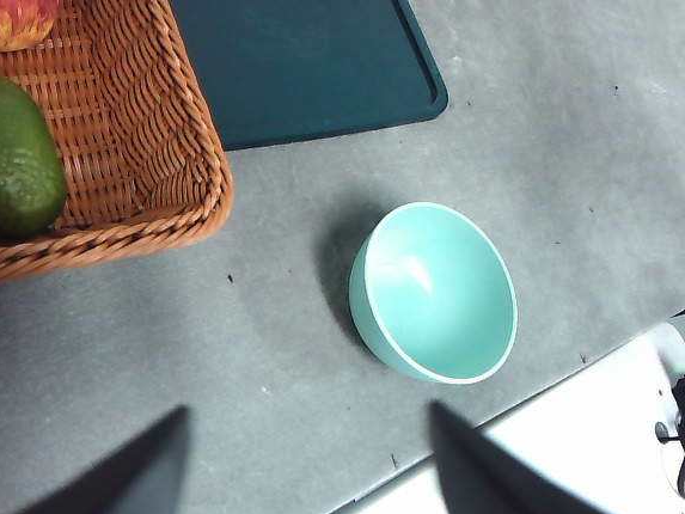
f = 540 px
How far left or right of the fingertips is the wicker basket at x=165, y=142?
Answer:
8.2 centimetres to the left
For pointing straight at the wicker basket at x=165, y=142, is the needed shift up or down in the camera frame?
Answer:
Up
How far does the hand need to go straight ahead to be even with the wicker basket at x=165, y=142?
Answer:
20.6 centimetres
